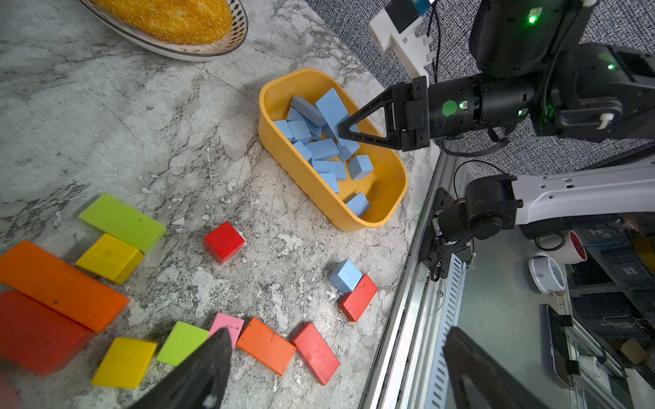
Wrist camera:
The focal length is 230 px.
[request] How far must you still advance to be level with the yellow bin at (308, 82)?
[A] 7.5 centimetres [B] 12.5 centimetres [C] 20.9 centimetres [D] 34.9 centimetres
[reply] D
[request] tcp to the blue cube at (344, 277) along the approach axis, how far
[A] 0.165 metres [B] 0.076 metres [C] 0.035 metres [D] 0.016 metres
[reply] A
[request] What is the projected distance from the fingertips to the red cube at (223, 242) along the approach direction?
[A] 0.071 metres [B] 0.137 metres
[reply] B
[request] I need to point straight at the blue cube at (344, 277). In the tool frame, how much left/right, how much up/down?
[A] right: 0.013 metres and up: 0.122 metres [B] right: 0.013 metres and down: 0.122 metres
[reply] B
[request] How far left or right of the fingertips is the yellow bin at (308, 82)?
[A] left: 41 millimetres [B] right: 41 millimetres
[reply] A
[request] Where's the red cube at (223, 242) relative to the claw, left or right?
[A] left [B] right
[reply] A
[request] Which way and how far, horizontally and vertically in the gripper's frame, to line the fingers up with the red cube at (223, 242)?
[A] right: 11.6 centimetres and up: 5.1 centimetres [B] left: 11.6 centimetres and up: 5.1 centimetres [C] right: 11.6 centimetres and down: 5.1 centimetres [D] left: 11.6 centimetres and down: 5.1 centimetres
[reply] D
